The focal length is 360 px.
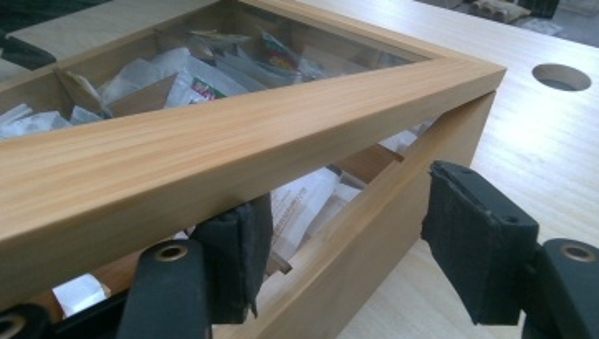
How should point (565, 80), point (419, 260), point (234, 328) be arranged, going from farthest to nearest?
1. point (565, 80)
2. point (419, 260)
3. point (234, 328)

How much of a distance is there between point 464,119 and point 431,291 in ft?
0.301

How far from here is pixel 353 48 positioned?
0.771 feet

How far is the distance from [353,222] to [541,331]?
7.4cm

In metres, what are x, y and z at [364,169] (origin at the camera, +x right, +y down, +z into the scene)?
(0.032, 0.000, 0.176)

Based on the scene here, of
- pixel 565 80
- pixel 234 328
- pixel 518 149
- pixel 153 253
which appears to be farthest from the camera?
pixel 565 80

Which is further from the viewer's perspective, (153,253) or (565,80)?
(565,80)

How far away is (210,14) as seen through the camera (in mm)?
290

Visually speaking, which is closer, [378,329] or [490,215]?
[490,215]

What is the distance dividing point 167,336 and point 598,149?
1.039 ft

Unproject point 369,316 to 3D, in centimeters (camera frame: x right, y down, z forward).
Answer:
(3.6, 7.5, 18.2)

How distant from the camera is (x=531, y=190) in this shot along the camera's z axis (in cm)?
23.1

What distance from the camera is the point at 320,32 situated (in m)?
0.248

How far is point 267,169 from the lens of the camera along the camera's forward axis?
78 mm

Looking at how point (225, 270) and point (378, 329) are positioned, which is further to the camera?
point (378, 329)

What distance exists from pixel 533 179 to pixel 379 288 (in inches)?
5.47

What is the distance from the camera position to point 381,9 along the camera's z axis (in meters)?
0.455

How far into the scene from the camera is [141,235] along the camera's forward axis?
6.4 centimetres

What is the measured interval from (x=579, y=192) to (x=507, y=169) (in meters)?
0.046

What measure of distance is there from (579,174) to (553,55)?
179 millimetres

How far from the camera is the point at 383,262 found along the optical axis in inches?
6.89

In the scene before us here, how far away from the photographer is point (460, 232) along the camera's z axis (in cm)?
7.9

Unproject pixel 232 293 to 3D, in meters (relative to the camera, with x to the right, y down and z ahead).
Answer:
(-0.014, 0.025, 0.075)
